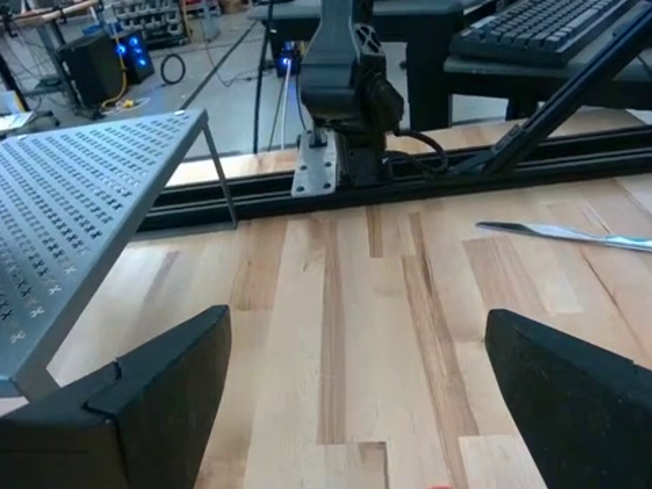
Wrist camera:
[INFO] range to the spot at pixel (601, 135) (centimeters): 50.4
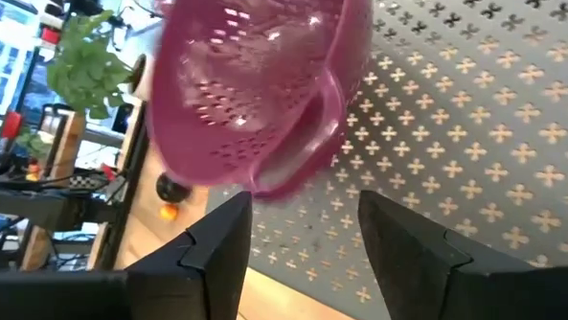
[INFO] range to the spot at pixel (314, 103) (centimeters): 11.4
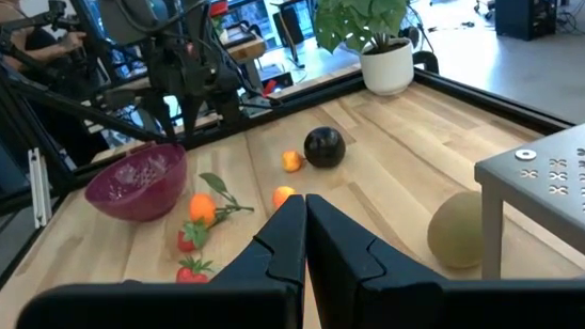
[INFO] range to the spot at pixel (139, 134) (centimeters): 65.5
